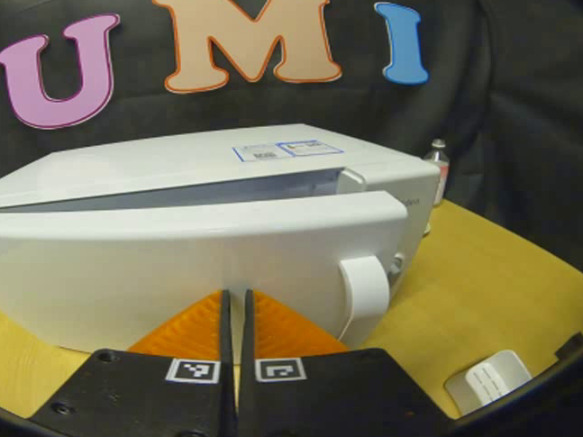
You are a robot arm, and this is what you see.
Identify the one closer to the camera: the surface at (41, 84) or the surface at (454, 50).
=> surface at (41, 84)
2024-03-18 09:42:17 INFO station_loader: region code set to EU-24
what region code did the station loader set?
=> EU-24
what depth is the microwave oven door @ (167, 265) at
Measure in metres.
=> 0.128
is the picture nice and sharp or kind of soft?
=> it's a bit soft and grainy, though the main things are still easy to make out.
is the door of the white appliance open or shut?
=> slightly open
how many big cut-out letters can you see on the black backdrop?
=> three
